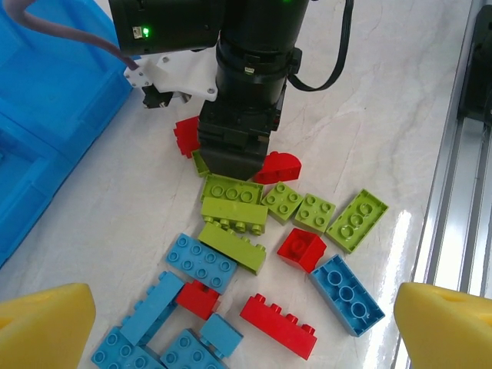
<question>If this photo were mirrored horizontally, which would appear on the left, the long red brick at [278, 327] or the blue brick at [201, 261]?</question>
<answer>The long red brick.</answer>
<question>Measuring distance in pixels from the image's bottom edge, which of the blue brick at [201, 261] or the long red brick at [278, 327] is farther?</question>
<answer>The blue brick.</answer>
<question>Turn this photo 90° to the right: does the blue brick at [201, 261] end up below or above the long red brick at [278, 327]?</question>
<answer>Above.</answer>
